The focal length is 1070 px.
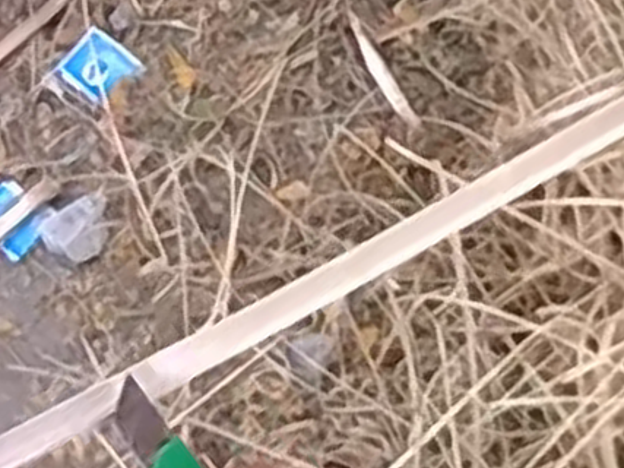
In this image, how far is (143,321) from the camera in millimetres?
924

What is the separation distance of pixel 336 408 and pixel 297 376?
0.133ft

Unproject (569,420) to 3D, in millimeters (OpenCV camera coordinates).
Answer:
(175, 129, 790)

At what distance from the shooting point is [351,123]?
0.97 m

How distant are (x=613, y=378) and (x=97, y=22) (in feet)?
1.82

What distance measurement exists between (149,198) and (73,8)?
211mm

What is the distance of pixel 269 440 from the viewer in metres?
0.88

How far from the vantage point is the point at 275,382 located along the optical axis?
0.89m

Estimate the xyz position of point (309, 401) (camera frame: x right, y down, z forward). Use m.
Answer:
(-0.004, 0.136, 0.888)

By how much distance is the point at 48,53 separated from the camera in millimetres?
1001

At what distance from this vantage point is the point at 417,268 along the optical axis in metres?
0.92

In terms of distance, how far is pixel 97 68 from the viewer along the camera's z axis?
3.278ft

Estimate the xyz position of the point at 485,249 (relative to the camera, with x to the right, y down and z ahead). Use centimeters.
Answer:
(14.0, 1.2, 91.9)

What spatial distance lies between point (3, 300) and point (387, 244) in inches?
22.71

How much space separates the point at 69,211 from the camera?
3.119ft

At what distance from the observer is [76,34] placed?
3.297ft
